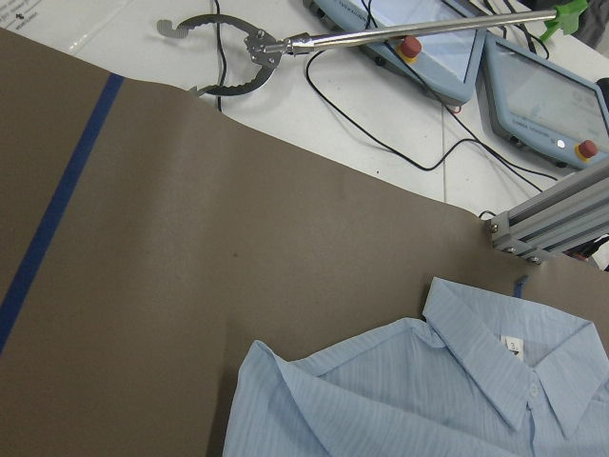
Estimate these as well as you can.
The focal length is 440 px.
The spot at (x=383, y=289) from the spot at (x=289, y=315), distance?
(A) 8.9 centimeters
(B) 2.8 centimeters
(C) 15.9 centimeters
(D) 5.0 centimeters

A

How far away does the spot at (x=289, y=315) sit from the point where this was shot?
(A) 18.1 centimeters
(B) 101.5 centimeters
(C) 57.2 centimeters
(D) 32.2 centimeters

D

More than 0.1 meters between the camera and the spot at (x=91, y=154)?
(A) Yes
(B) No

A

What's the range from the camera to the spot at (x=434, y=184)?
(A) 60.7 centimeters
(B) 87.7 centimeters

A

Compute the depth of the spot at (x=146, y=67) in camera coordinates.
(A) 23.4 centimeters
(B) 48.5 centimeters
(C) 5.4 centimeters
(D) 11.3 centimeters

B

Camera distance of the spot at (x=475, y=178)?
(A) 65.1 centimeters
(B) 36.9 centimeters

A

